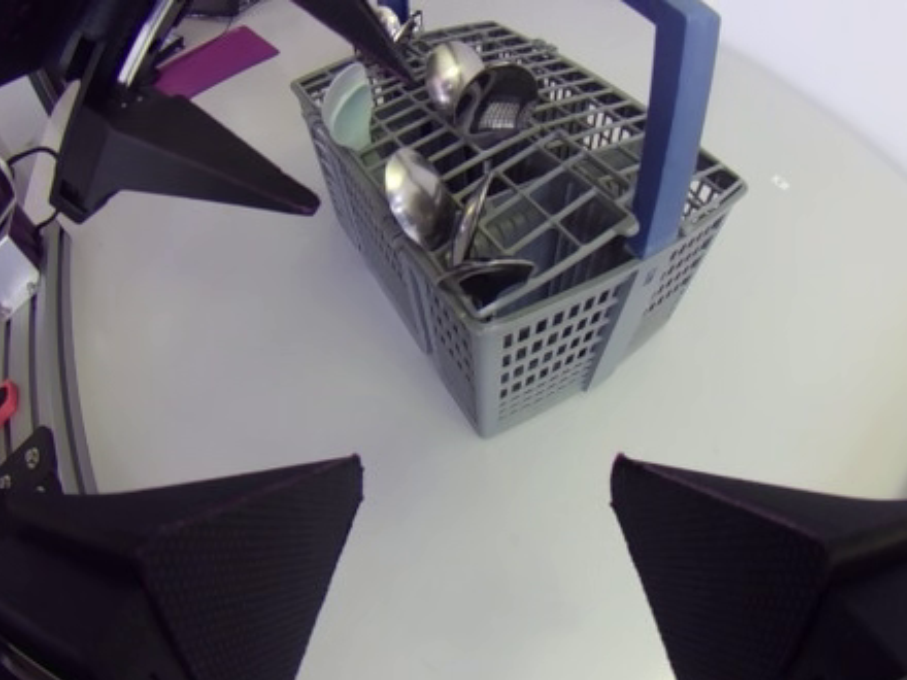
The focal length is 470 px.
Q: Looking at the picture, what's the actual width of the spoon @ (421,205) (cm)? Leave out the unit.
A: 1.8
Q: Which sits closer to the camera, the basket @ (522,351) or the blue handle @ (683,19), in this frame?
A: blue handle
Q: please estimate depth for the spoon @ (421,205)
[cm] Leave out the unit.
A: 14.7
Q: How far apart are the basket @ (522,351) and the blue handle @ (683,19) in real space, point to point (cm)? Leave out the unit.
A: 12.7
